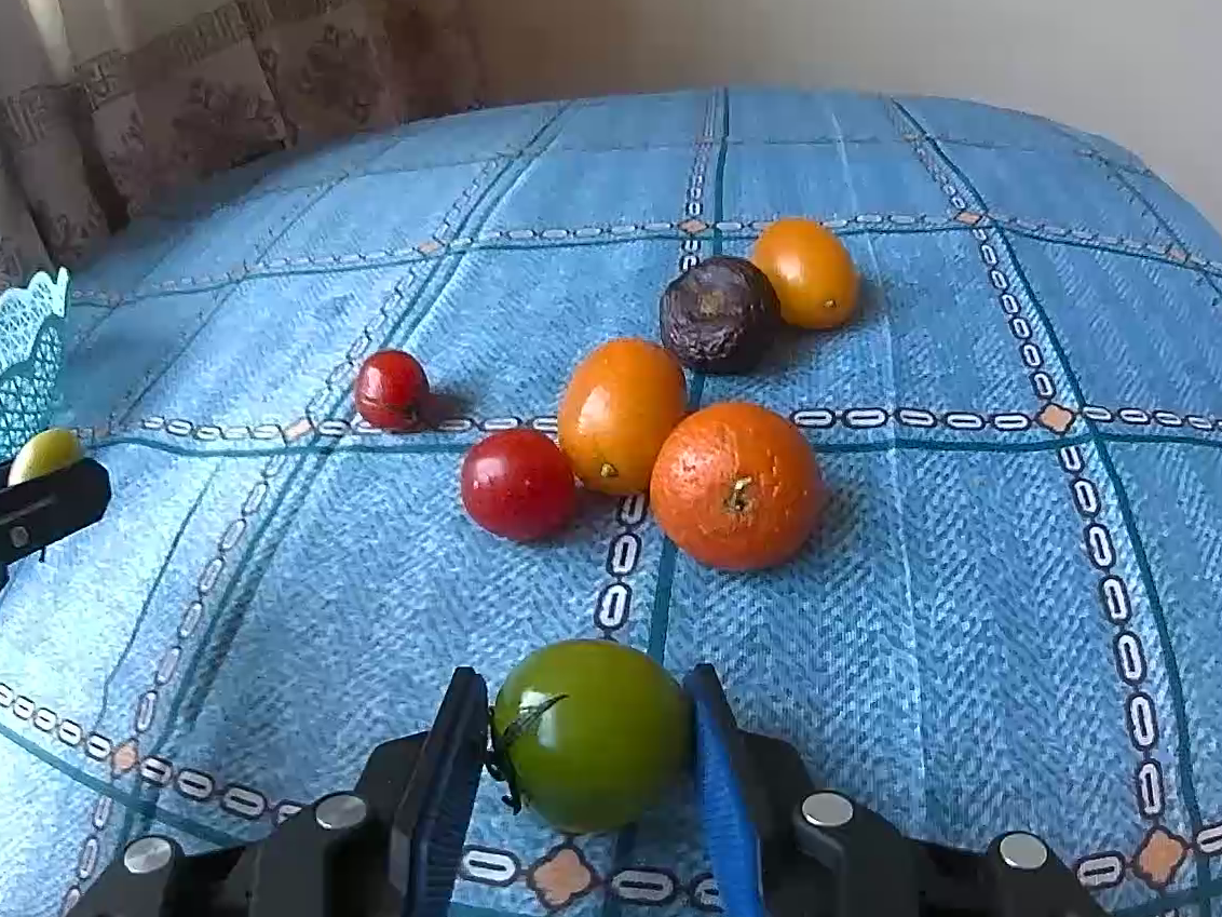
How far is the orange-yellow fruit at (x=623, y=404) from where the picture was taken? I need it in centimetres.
16
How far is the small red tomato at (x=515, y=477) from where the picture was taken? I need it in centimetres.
16
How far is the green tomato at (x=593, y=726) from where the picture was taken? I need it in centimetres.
10
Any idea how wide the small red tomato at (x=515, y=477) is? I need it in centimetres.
3
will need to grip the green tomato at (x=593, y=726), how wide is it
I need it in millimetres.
32
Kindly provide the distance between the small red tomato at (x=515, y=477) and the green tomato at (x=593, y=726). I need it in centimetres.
7
